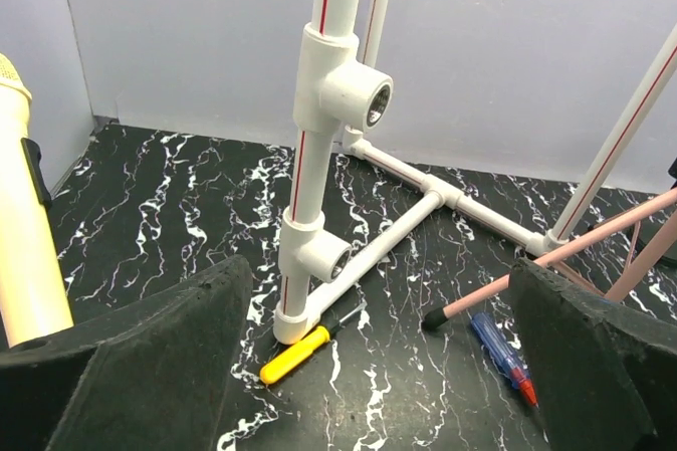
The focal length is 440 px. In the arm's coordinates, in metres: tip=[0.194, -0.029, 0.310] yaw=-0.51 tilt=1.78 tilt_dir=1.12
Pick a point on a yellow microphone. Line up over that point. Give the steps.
Yellow microphone: pixel (7, 192)
Where the gripper would land: below the image
Error right in the image: about -0.212 m
Error up in the image: about 0.107 m
Image right, in the arm's axes = (cos(yaw), sin(yaw)) = (cos(-0.51), sin(-0.51)) = (0.873, -0.488)
Image up, in the arm's axes = (-sin(yaw), cos(yaw)) = (0.488, 0.873)
Move = error right * image right + error up * image up = -0.212 * (0.873, -0.488) + 0.107 * (0.488, 0.873) = (-0.133, 0.197) m
New position = tip + move = (0.194, -0.029) + (-0.133, 0.197) = (0.061, 0.168) m
Distance to move = sqrt((-0.133)^2 + 0.197^2) = 0.238 m
Lined up before the move (within 0.02 m)? 0.238 >= 0.02, so no
